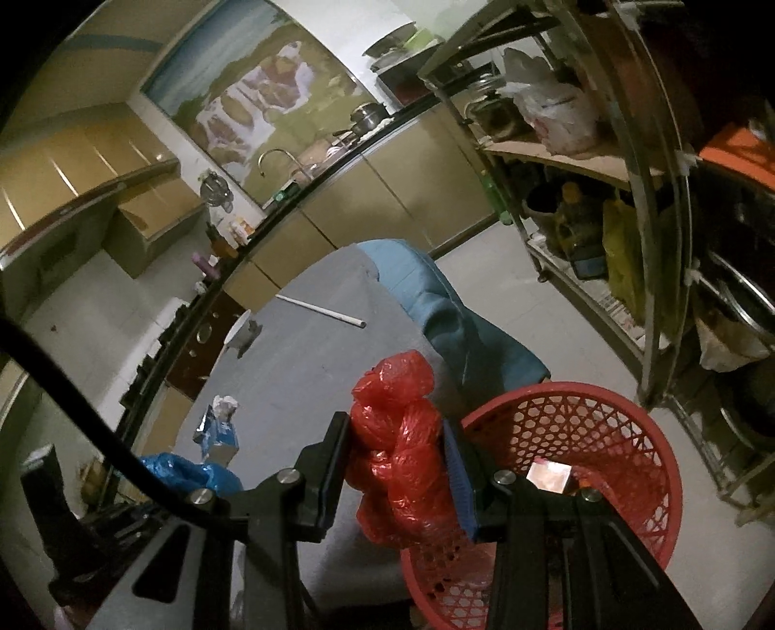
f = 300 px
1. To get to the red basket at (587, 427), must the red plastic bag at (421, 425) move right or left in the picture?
right
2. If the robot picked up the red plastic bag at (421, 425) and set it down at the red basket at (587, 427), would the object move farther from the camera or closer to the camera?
farther
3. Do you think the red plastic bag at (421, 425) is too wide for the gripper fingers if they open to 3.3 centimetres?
no
